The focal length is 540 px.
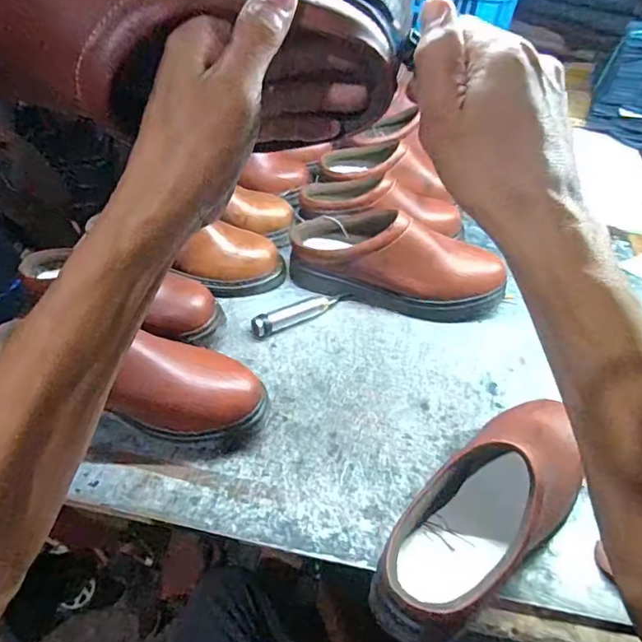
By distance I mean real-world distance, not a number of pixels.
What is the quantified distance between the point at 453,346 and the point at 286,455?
27.3 centimetres

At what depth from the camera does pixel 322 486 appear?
54.4cm

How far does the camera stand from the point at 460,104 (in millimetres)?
249

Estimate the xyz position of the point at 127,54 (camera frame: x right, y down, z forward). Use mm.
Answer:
(-88, -121, 240)

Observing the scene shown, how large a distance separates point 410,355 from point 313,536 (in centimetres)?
26.4

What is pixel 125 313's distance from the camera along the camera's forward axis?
264 millimetres

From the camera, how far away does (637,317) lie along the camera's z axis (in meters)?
0.239

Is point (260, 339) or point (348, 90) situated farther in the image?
point (260, 339)

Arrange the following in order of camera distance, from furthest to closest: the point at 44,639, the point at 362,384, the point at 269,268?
1. the point at 44,639
2. the point at 269,268
3. the point at 362,384

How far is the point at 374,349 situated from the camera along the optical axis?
0.686m

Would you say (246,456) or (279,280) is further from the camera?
(279,280)

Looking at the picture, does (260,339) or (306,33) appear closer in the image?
(306,33)

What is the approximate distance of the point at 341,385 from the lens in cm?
64.1

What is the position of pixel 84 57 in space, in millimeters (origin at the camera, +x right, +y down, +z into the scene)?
(-110, -122, 243)

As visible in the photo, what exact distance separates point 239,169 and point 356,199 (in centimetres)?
55.3

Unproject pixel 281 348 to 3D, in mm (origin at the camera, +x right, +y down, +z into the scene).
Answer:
(-50, 35, 676)

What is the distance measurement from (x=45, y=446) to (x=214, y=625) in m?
0.505

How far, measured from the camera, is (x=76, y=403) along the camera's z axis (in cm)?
27.4

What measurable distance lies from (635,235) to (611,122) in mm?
326

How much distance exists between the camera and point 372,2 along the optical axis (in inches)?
10.76

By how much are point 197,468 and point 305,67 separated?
16.07 inches

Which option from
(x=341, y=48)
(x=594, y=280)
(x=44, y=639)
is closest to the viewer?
(x=594, y=280)

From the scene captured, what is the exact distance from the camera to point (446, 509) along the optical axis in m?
0.652
